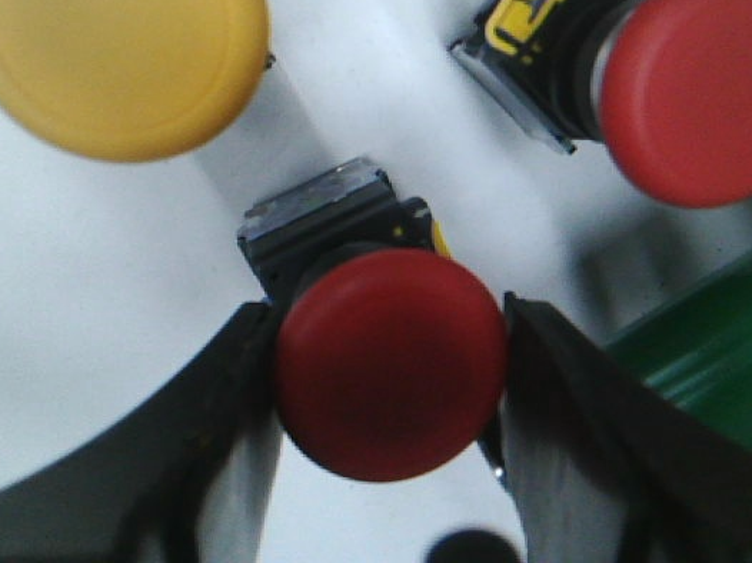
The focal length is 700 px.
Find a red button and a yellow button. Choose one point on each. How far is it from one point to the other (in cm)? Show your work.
Red button: at (391, 376), depth ≈ 10.8 cm
Yellow button: at (113, 13), depth ≈ 8.8 cm
Offset in the image plane ≈ 6.1 cm
Depth offset = 10.8 - 8.8 = 2.0 cm
Straight-line distance = √(offset in the image plane² + depth offset²) = √(6.1² + 2.0²) = 6.4 cm
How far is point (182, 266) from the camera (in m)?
0.177
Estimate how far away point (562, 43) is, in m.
0.137
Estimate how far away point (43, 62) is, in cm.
8.8
